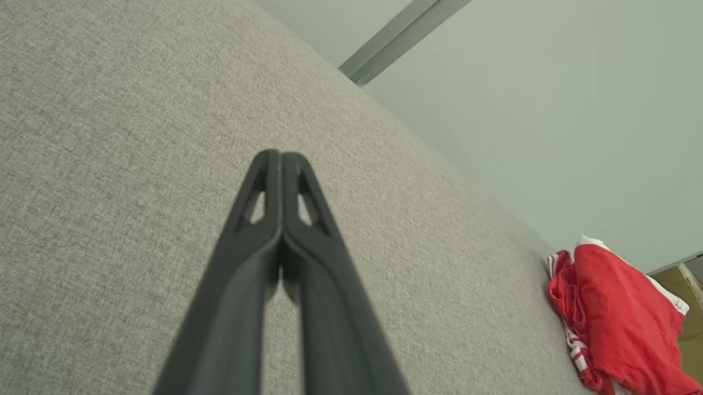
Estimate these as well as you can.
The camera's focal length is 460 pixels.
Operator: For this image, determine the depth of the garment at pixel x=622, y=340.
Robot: 46.0 centimeters from the camera.
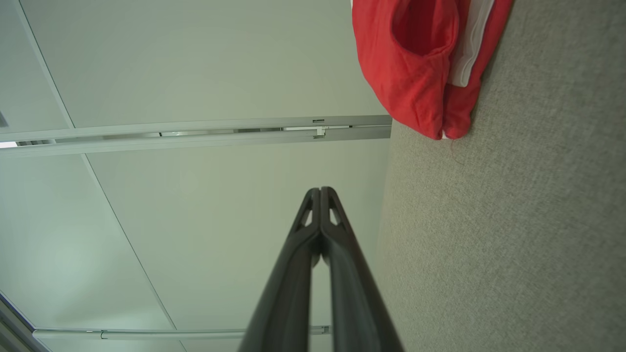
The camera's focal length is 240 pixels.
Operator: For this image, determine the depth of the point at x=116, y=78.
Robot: 56.7 centimeters from the camera.
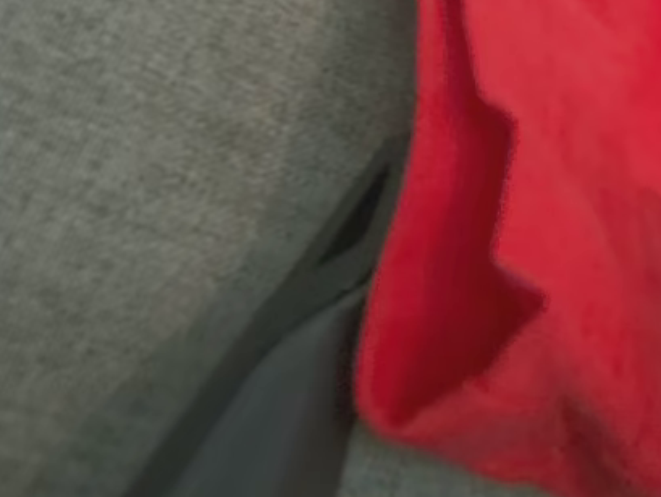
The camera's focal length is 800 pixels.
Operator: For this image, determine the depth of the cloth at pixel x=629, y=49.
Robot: 11.9 centimeters from the camera.
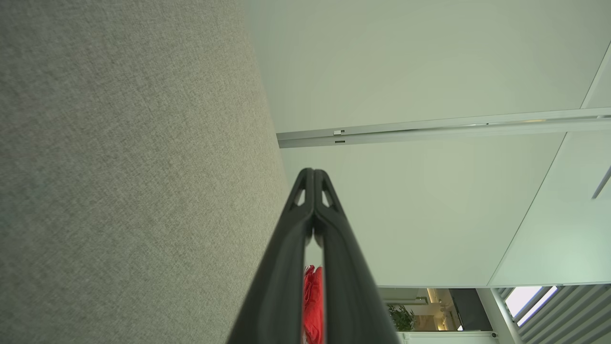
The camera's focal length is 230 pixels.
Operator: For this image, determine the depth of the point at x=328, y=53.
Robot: 60.3 centimeters from the camera.
